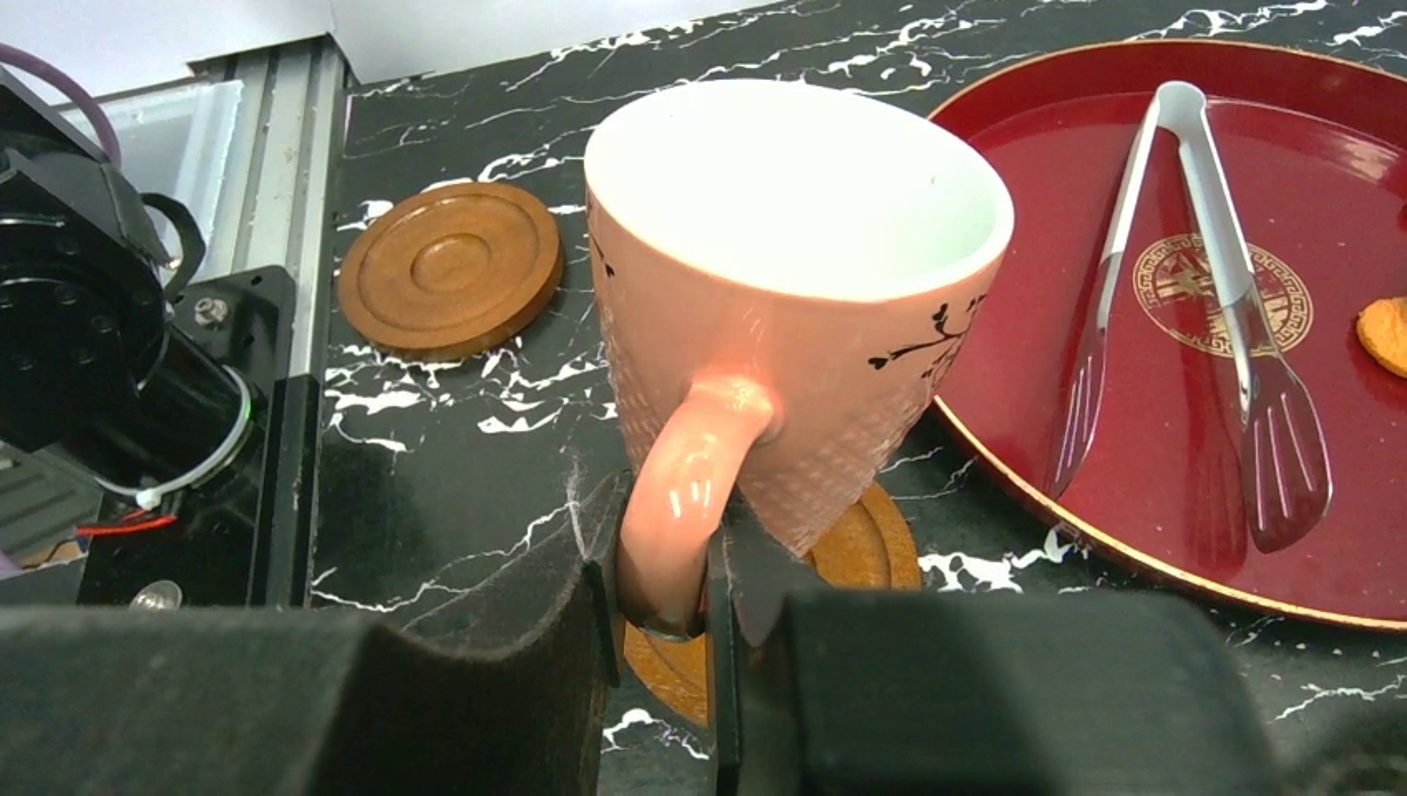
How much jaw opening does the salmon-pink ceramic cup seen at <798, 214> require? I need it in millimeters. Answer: Just about 64 millimeters.
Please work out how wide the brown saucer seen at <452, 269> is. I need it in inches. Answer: About 4.3 inches across.
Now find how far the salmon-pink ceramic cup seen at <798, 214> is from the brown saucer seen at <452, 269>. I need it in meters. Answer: approx 0.239 meters
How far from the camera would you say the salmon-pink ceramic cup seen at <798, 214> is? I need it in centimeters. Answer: That's 16.4 centimeters.
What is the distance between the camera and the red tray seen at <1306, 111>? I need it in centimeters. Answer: Roughly 35.9 centimeters from the viewpoint.
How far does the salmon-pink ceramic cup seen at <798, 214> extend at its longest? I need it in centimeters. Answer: It measures roughly 9.8 centimeters.
